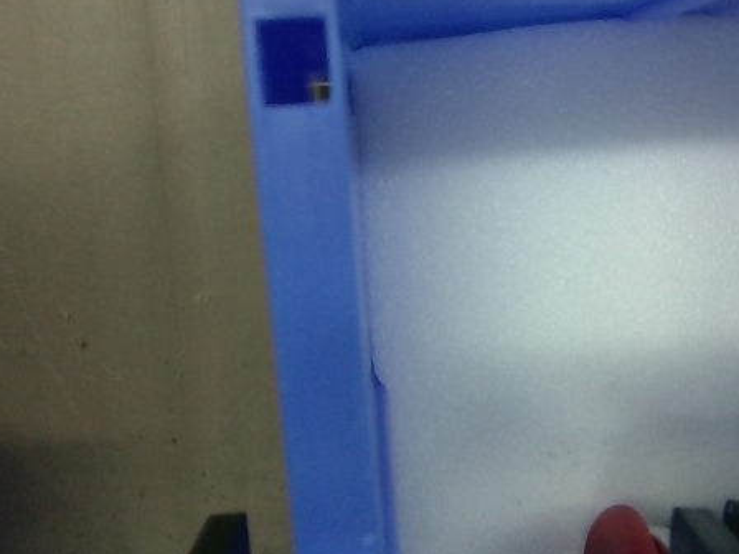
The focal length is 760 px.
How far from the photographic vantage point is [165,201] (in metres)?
0.229

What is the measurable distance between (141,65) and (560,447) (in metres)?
0.166

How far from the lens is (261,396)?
0.241 metres

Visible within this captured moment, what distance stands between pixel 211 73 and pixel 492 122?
8.2 centimetres

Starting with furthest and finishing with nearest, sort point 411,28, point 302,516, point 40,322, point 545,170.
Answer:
point 40,322 > point 545,170 > point 411,28 > point 302,516

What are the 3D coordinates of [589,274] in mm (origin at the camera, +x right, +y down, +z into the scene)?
(63, -1, 217)

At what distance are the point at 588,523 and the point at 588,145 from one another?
112 millimetres

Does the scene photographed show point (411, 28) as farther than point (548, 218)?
No

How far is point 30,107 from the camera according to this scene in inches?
8.79

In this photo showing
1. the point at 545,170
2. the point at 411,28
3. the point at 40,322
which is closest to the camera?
the point at 411,28

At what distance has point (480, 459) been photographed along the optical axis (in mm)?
226

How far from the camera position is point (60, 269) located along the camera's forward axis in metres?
0.233

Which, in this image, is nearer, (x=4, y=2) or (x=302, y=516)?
(x=302, y=516)

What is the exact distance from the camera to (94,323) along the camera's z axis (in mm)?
236

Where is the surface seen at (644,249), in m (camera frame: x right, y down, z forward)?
(0.079, -0.008, 0.215)

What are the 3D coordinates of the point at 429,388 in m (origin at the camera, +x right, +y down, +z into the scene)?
(0.018, 0.032, 0.223)

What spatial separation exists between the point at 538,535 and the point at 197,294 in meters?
0.125

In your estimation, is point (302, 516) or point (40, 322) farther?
point (40, 322)

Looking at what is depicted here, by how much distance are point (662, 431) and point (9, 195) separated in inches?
8.08

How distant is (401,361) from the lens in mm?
221

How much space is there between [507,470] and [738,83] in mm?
129

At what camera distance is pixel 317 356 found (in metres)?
0.106

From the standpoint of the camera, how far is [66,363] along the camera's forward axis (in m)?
0.238
